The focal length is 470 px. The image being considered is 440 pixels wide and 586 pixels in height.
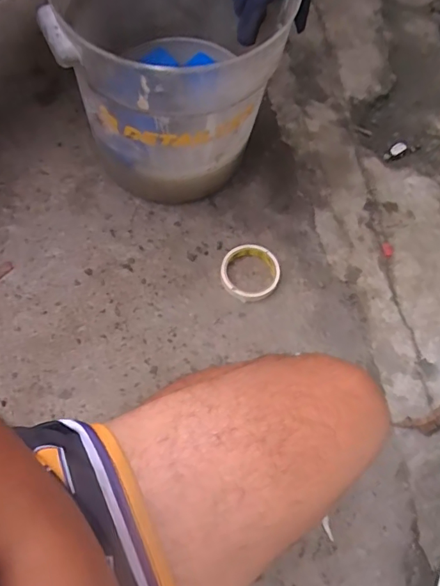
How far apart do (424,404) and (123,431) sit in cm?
47.2

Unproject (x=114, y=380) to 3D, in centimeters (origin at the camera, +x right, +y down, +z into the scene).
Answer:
(-15.7, 13.0, 68.2)

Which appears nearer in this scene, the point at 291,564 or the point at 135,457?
the point at 135,457

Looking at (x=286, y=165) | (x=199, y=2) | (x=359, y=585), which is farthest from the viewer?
(x=286, y=165)

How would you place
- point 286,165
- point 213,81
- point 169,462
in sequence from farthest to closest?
point 286,165, point 213,81, point 169,462

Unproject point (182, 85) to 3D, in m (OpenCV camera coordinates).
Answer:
(-0.043, -0.228, 0.533)

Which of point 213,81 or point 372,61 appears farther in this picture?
point 372,61

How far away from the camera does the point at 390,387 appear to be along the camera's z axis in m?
0.702

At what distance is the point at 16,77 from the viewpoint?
2.927 ft

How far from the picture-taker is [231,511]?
35.9cm

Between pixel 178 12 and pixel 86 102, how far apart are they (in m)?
0.238

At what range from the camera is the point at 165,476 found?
0.356m

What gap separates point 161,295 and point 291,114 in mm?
399

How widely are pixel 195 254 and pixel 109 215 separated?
161 mm

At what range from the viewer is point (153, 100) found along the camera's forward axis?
0.564 m

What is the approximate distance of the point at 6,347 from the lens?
2.265ft

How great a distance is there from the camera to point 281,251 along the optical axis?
0.787 meters

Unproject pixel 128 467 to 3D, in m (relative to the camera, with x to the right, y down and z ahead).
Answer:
(-0.072, 0.139, 0.363)

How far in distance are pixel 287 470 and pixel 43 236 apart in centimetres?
56.7

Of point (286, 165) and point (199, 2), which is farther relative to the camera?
point (286, 165)

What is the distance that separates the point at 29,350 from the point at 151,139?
0.356 meters

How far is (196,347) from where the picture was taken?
708 millimetres

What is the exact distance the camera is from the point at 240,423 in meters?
0.390
